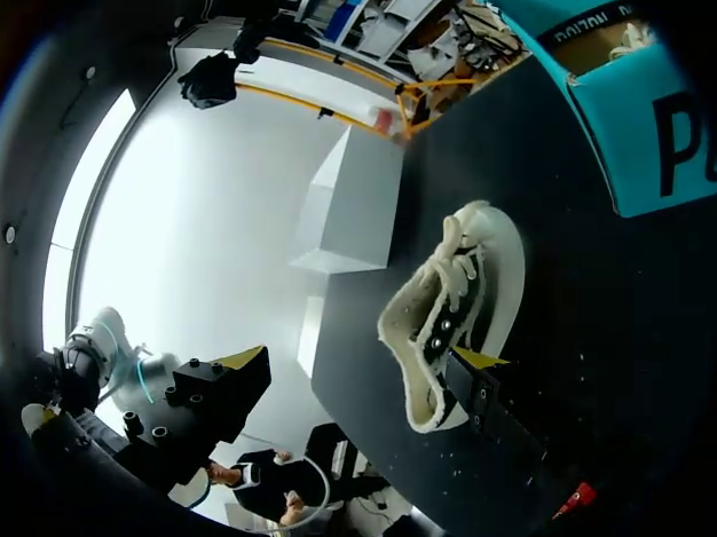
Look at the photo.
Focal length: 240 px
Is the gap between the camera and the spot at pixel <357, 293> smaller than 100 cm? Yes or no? yes
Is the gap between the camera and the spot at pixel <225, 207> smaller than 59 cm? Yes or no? no
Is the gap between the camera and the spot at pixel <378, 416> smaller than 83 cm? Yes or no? yes
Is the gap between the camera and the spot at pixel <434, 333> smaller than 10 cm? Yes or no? no
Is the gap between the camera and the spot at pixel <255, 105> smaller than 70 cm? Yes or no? no
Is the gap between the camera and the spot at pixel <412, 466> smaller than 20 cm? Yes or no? no
